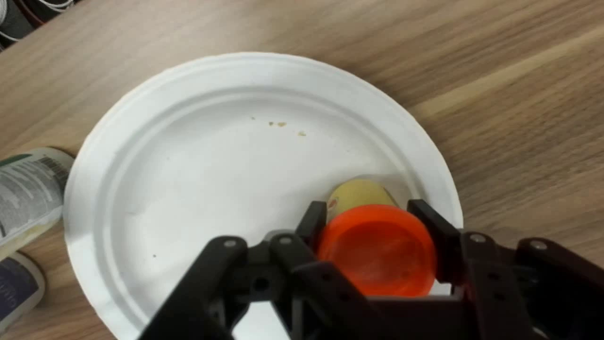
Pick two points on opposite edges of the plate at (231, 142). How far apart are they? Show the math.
Actual size: about 19.4 cm
Opposite edges: (65, 233), (410, 115)
Size in the image = sqrt((410 - 65)^2 + (233 - 115)^2) = 365 px
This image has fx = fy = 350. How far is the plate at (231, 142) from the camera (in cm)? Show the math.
Depth = focal length * actual size / size in the image = 350 * 19.4 / 365 = 18.6 cm
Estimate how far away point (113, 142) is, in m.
0.172
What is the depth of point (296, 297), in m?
0.100
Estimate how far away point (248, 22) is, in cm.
17.3
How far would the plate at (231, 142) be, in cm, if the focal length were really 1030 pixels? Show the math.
Depth = focal length * actual size / size in the image = 1030 * 19.4 / 365 = 54.7 cm
